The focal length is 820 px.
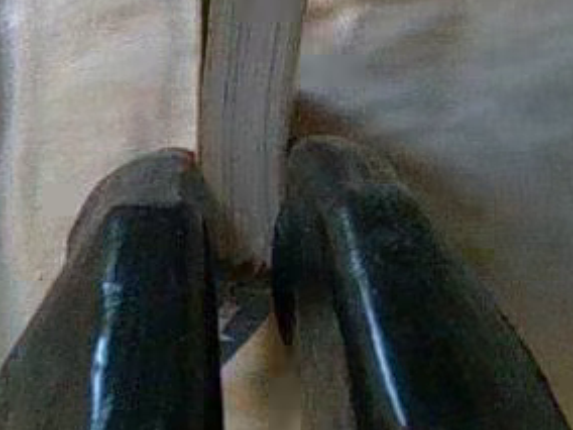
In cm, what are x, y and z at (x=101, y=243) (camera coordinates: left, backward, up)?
(1.6, -7.1, -0.2)

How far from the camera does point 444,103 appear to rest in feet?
0.92

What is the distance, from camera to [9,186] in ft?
1.44

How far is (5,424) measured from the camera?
6.6cm

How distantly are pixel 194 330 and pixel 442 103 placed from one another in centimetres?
22.6

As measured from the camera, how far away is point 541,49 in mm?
260

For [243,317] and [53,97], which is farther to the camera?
[53,97]

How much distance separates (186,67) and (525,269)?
0.19m

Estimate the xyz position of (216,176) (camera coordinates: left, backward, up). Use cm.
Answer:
(0.8, -9.6, 0.5)

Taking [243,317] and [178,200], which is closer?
[178,200]

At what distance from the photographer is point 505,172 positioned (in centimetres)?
25.9

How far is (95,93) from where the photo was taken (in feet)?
1.35

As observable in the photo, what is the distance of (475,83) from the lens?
0.27 meters

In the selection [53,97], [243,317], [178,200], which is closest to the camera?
[178,200]

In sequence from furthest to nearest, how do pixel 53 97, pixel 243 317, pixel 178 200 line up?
1. pixel 53 97
2. pixel 243 317
3. pixel 178 200

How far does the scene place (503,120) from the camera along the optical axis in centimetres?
26.3

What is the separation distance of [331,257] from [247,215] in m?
0.02

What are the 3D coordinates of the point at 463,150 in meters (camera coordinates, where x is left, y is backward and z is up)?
(-0.058, -0.270, 0.022)

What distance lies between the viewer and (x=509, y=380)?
0.216 feet

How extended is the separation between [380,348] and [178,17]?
0.34m

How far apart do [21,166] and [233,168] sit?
37.0cm

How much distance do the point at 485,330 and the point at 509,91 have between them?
21.0 cm
